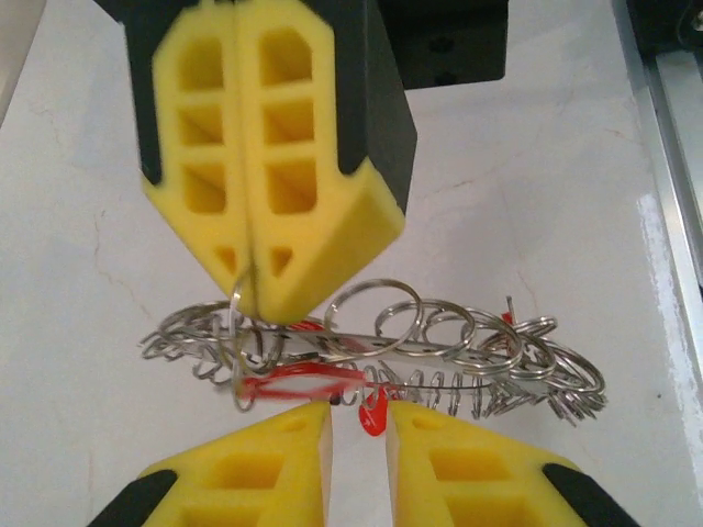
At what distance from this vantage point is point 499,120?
1.048 ft

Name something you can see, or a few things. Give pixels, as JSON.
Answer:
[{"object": "red plastic key tag", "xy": [371, 415]}, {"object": "silvery-grey metal keyring", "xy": [445, 352]}]

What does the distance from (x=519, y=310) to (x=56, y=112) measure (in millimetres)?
574

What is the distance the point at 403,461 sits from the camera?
67 millimetres

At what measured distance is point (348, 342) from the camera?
10.4cm

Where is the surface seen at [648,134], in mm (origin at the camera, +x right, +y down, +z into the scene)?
(195, -84, 280)

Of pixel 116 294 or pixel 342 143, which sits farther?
pixel 116 294

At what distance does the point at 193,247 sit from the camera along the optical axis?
0.291 feet

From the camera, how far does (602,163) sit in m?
0.284

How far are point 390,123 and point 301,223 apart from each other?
2.9cm

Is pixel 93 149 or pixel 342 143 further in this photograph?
pixel 93 149

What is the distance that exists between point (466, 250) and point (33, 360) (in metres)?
0.402

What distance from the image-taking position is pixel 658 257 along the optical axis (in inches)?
10.04

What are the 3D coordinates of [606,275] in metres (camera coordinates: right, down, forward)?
(0.155, 0.007, 0.261)

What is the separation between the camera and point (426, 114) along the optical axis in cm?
34.2

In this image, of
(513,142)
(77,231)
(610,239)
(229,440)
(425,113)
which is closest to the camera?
(229,440)

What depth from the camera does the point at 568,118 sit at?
0.993 feet

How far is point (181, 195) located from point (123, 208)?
39.1cm
